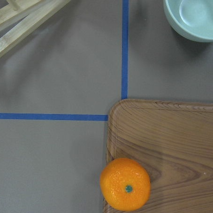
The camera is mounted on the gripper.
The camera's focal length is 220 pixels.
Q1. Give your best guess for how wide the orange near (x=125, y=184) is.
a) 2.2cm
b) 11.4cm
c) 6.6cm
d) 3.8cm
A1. c

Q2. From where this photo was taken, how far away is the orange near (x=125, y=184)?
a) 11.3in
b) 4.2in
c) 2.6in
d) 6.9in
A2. a

